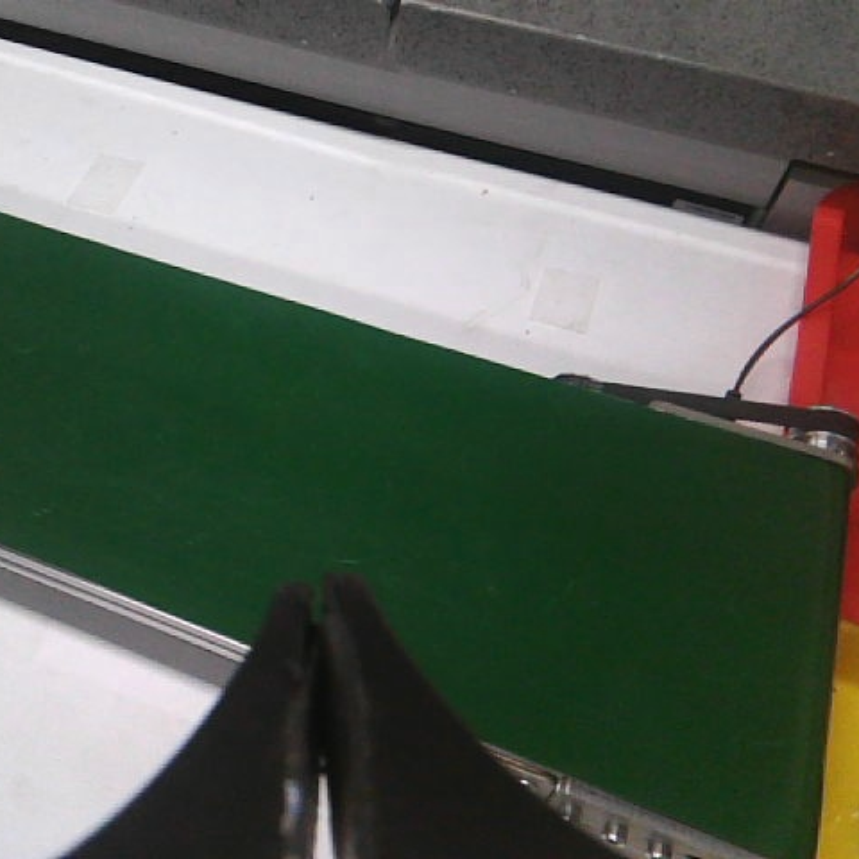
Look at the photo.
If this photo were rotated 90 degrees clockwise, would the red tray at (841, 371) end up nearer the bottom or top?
bottom
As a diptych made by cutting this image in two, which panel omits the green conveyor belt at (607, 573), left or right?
left
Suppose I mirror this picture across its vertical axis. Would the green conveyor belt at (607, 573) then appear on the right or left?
left
